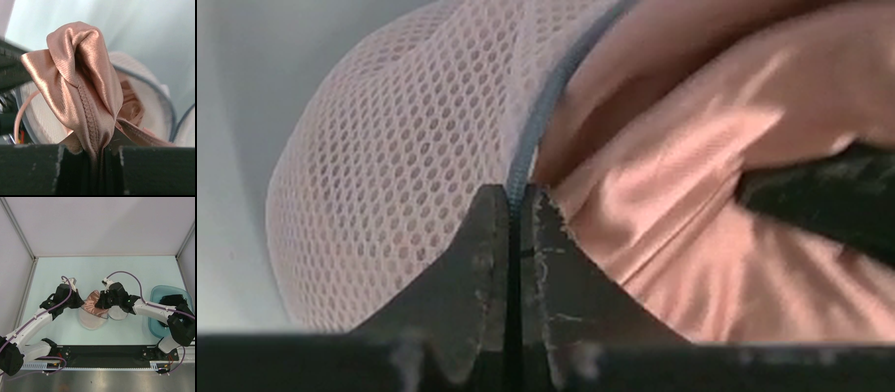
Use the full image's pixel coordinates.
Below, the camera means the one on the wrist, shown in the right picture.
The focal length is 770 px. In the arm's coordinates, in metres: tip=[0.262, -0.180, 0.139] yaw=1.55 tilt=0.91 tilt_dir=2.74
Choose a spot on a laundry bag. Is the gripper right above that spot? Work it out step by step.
Laundry bag: at (392, 157)
Going straight down, the gripper lands at: (360, 144)
Offset right in the image: about -0.013 m (as if seen from straight overhead; perspective puts the point's pixel right of the landing spot)
Offset up in the image: about 0.006 m
Image right, in the arm's axes = (cos(yaw), sin(yaw)) = (cos(1.55), sin(1.55)) = (0.021, 1.000)
Image up, in the arm's axes = (-sin(yaw), cos(yaw)) = (-1.000, 0.021)
Move = offset right * image right + offset up * image up = -0.013 * (0.021, 1.000) + 0.006 * (-1.000, 0.021) = (-0.006, -0.013) m
New position = tip + move = (0.262, -0.180) + (-0.006, -0.013) = (0.256, -0.193) m
Length of the move = sqrt((-0.006)^2 + (-0.013)^2) = 0.014 m
Lined up (within 0.02 m)? 0.014 < 0.02, so yes
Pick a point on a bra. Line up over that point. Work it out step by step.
Bra: at (813, 79)
Going straight down, the gripper lands at: (360, 144)
Offset right in the image: about 0.055 m
Offset up in the image: about 0.024 m
Image right, in the arm's axes = (cos(yaw), sin(yaw)) = (cos(1.55), sin(1.55)) = (0.021, 1.000)
Image up, in the arm's axes = (-sin(yaw), cos(yaw)) = (-1.000, 0.021)
Move = offset right * image right + offset up * image up = 0.055 * (0.021, 1.000) + 0.024 * (-1.000, 0.021) = (-0.023, 0.056) m
New position = tip + move = (0.262, -0.180) + (-0.023, 0.056) = (0.239, -0.124) m
Length of the move = sqrt((-0.023)^2 + 0.056^2) = 0.061 m
Lined up before the move (within 0.02 m)? 0.061 >= 0.02, so no
